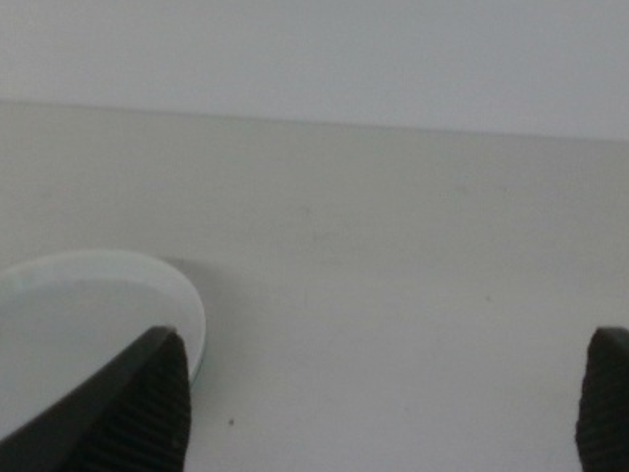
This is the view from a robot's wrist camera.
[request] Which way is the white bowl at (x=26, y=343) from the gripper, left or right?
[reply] Left.
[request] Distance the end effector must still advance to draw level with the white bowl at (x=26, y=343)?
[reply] 30.4 centimetres.
